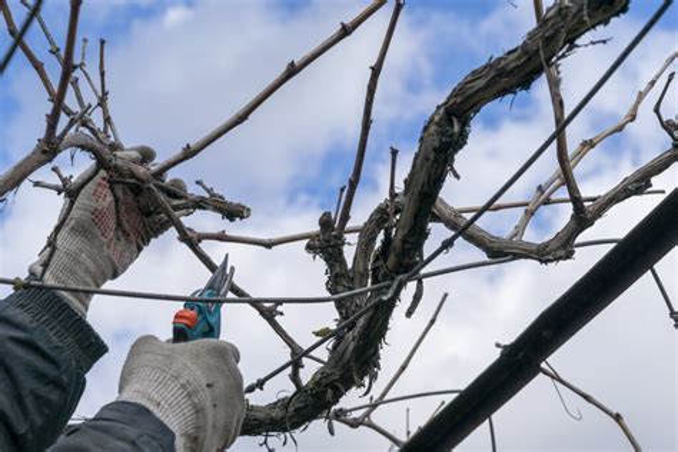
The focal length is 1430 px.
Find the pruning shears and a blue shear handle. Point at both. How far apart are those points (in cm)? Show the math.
Pruning shears: at (203, 311), depth ~ 152.6 cm
Blue shear handle: at (203, 321), depth ~ 153.0 cm
Gap in the image plane ~ 1.1 cm
Depth gap = 153.0 - 152.6 = 0.4 cm
Total distance = sqrt(gap in the image plane**2 + depth gap**2) = sqrt(1.1**2 + 0.4**2) = 1.2 cm
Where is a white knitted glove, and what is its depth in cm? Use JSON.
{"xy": [100, 232], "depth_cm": 157.5}
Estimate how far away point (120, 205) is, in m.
1.595
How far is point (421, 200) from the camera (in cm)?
127.4
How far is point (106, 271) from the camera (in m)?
1.597
